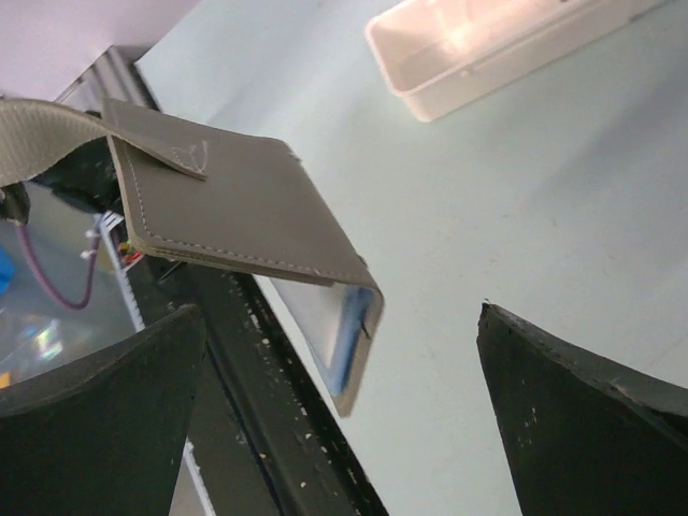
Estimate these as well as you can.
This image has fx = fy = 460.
Which is closest to the camera between the spot at (x=386, y=67) and the spot at (x=642, y=241)? In the comparison between the spot at (x=386, y=67) and the spot at (x=642, y=241), the closer to the camera is the spot at (x=642, y=241).
Give me the range from the camera to the spot at (x=202, y=471). Use mm. No need to be exact. In this image, the depth of the spot at (x=202, y=471) is roughly 421 millimetres.
Determine the distance from the spot at (x=202, y=471) to the spot at (x=386, y=67). Use mm. No need to be exact. Straight-line distance, the spot at (x=202, y=471) to the spot at (x=386, y=67): 401 millimetres.
How far is the spot at (x=137, y=182) from me, looking through this camera, in mm? No need to be exact. The estimated depth of the spot at (x=137, y=182) from the camera is 129 millimetres.
